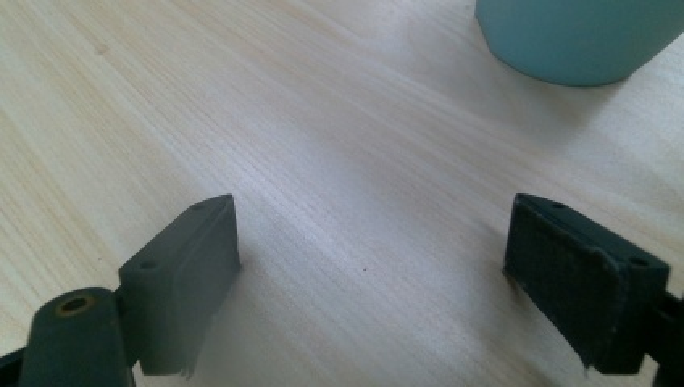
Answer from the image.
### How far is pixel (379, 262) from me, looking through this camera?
approximately 10.5 centimeters

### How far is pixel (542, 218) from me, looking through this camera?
approximately 7.6 centimeters

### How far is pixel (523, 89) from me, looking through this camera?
approximately 13.6 centimeters

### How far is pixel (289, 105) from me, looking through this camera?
approximately 13.4 centimeters

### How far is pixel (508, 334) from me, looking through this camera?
approximately 9.5 centimeters

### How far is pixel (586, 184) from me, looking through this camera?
approximately 11.7 centimeters

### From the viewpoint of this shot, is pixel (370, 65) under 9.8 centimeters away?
no

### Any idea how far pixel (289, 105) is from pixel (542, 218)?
approximately 9.5 centimeters

